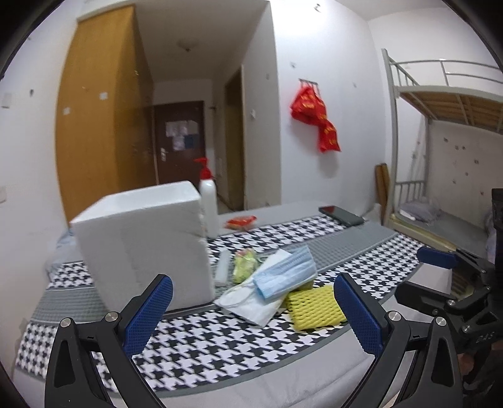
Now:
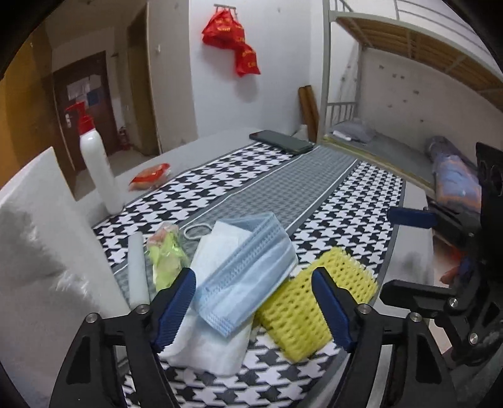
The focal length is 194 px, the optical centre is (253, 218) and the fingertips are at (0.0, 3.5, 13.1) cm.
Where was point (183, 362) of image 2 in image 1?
[233, 311]
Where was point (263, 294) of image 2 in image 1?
[292, 283]
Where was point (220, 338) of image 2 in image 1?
[262, 301]
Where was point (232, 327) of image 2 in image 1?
[271, 293]
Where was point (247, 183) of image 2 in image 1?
[307, 240]
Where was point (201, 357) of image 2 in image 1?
[245, 309]
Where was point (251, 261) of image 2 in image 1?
[291, 266]
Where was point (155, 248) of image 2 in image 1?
[239, 258]
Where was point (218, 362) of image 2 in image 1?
[255, 314]
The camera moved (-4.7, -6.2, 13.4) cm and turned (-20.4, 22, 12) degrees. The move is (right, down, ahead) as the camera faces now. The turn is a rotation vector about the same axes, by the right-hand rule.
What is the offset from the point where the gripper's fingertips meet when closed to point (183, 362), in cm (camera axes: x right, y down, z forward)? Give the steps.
Match in image 1: (233, 311)
Lens distortion: too large to triangulate
Estimated depth ≈ 11.2 cm
Right of the camera ≈ -5.4 cm
Down from the camera ≈ 11.2 cm
Offset = (right, down, depth) − fingertips = (-5.4, 11.2, 11.2) − (0.0, 3.5, 13.1) = (-5.4, 7.7, -1.9) cm
If I closed now, would that point be between the fingertips? no
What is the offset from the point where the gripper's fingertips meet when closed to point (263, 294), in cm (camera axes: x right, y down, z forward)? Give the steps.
Match in image 1: (292, 283)
Lens distortion: small
Corrected for the turn = (292, 283) rotated by (20.4, -22, -12) degrees = (221, 210)
Shift in y = 210 − 294 = -84 px
Pixels from centre = 210 − 218 = -8 px
Depth = (focal length × move down − pixels from centre × move ahead) / shift = (194 × (-6.2) − (-8) × 13.4) / (-84) = (-1202.8 − (-107.2)) / (-84) = -1095.6 / (-84) = 13.0 cm
Right of the camera ≈ 0.7 cm
Down from the camera ≈ 5.3 cm
Offset = (right, down, depth) − fingertips = (0.7, 5.3, 13.0) − (0.0, 3.5, 13.1) = (0.7, 1.8, -0.1) cm
If I closed now, would that point be between the fingertips? maybe
